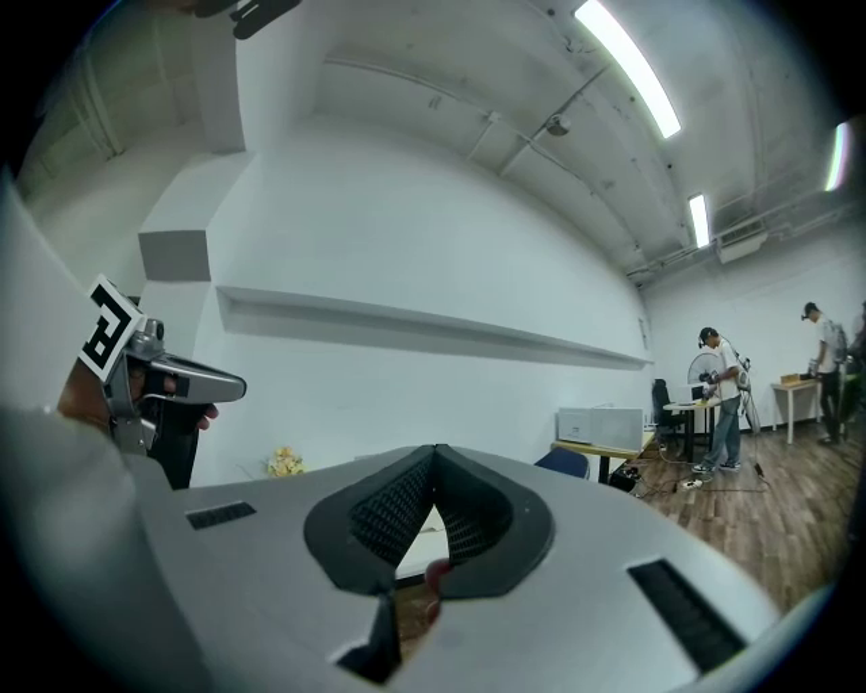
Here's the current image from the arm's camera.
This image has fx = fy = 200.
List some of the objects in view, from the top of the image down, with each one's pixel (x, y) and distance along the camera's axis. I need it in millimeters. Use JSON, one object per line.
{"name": "wooden table", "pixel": [605, 455], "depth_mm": 953}
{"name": "blue chair", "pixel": [563, 460], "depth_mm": 836}
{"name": "yellow flower bouquet", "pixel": [284, 462], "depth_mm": 579}

